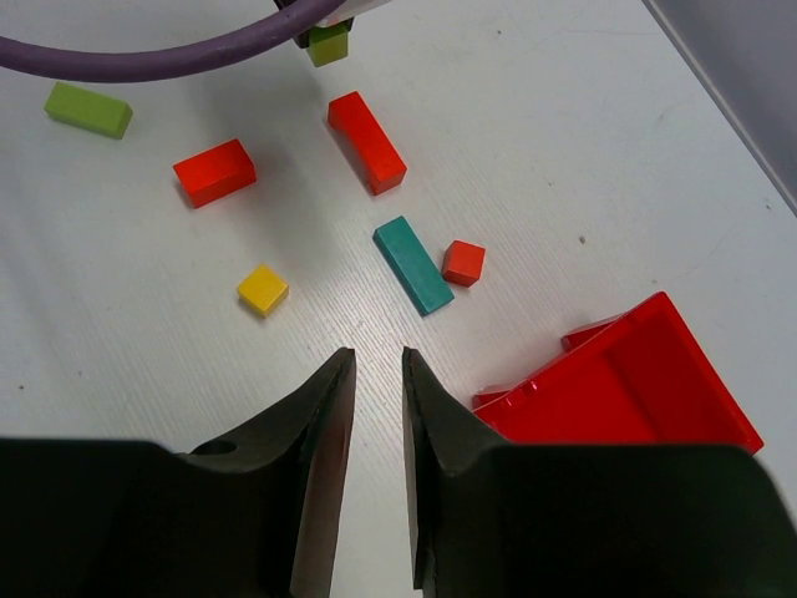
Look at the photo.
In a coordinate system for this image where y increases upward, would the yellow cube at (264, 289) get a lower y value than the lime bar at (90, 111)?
Yes
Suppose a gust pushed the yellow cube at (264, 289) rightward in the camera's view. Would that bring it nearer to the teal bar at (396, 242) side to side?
Yes
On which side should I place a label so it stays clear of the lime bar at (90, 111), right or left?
Right
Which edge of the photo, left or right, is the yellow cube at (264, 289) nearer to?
Left
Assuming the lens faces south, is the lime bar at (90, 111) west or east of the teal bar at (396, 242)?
East
